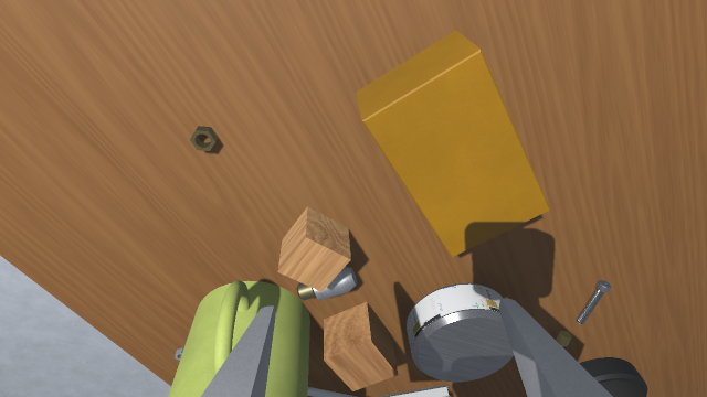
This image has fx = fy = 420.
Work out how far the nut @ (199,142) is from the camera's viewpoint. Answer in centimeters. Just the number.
25.3
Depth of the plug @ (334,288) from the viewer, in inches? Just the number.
11.9
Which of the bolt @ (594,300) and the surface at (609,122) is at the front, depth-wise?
surface at (609,122)
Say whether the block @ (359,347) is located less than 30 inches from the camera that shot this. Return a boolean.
true
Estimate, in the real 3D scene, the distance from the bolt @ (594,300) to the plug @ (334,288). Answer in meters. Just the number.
0.217
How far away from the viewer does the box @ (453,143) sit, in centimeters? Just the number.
21.7
